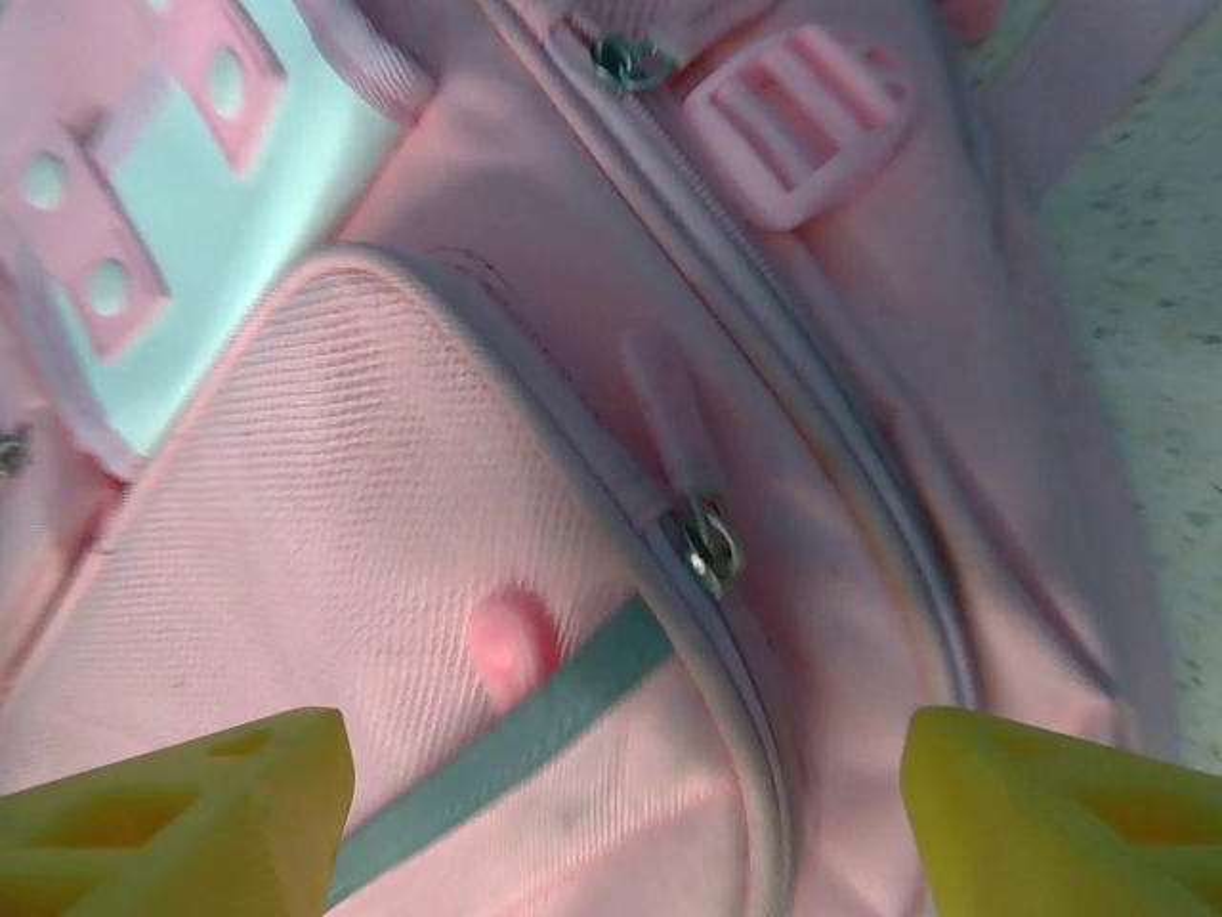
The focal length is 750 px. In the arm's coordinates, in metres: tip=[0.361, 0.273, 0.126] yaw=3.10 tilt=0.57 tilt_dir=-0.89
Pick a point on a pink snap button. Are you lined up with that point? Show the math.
Pink snap button: pixel (510, 639)
Spot straight below the gripper: (674, 694)
Gap right in the image ≈ -0.027 m
Gap up in the image ≈ 0.006 m
Image right, in the arm's axes = (cos(yaw), sin(yaw)) = (cos(3.10), sin(3.10)) = (-0.999, 0.042)
Image up, in the arm's axes = (-sin(yaw), cos(yaw)) = (-0.042, -0.999)
Move = gap right · image right + gap up · image up = -0.027 · (-0.999, 0.042) + 0.006 · (-0.042, -0.999) = (0.027, -0.007) m
New position = tip + move = (0.361, 0.273) + (0.027, -0.007) = (0.388, 0.266) m
Distance to move = √(0.027² + (-0.007)²) = 0.028 m
Lined up (within 0.02 m)? 0.028 ≥ 0.02, so no
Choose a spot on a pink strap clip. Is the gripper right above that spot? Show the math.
Pink strap clip: pixel (804, 115)
Spot straight below the gripper: (674, 694)
Gap right in the image ≈ 0.013 m
Gap up in the image ≈ 0.097 m
Image right, in the arm's axes = (cos(yaw), sin(yaw)) = (cos(3.10), sin(3.10)) = (-0.999, 0.042)
Image up, in the arm's axes = (-sin(yaw), cos(yaw)) = (-0.042, -0.999)
Move = gap right · image right + gap up · image up = 0.013 · (-0.999, 0.042) + 0.097 · (-0.042, -0.999) = (-0.017, -0.096) m
New position = tip + move = (0.361, 0.273) + (-0.017, -0.096) = (0.344, 0.177) m
Distance to move = √((-0.017)² + (-0.096)²) = 0.097 m
Lined up (within 0.02 m)? 0.097 ≥ 0.02, so no
